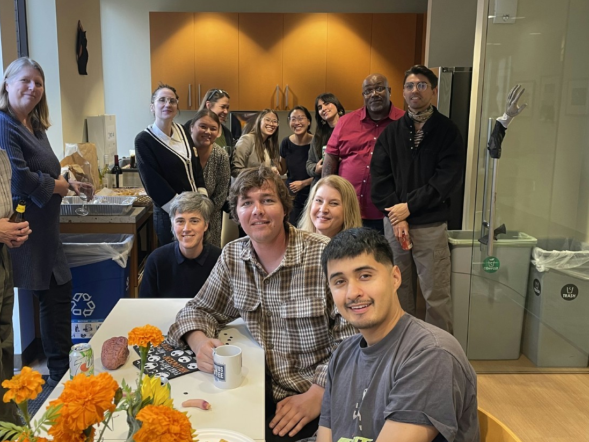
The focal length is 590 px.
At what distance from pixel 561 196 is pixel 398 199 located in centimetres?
90

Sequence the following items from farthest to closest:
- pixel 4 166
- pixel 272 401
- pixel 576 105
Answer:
pixel 576 105, pixel 4 166, pixel 272 401

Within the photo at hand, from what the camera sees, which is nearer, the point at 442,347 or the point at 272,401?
the point at 442,347

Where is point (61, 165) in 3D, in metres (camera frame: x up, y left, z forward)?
(0.38, 1.59, 3.95)

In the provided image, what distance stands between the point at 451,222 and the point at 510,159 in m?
1.05

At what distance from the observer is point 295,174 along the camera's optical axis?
4574mm

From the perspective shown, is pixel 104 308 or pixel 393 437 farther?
pixel 104 308

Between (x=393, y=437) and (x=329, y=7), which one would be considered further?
(x=329, y=7)

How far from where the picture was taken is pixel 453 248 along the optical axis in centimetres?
351

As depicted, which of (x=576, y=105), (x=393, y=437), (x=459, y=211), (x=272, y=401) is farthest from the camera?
(x=459, y=211)

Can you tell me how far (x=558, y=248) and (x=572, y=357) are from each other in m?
0.63

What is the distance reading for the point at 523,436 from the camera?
8.92 ft

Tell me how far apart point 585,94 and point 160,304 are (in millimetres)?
2508

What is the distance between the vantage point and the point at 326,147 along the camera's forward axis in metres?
3.84

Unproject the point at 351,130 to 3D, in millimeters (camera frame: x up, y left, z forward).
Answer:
(561, -352, 3671)

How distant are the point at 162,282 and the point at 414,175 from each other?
1.53 m

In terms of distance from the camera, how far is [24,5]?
13.3 feet

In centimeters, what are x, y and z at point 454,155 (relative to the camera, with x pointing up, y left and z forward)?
(35, -86, 324)

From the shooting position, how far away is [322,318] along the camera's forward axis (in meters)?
1.84

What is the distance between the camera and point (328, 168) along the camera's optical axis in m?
3.82

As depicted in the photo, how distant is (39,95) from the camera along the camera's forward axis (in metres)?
2.79

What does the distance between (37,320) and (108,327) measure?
1.83 meters

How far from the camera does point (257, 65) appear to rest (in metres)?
6.29
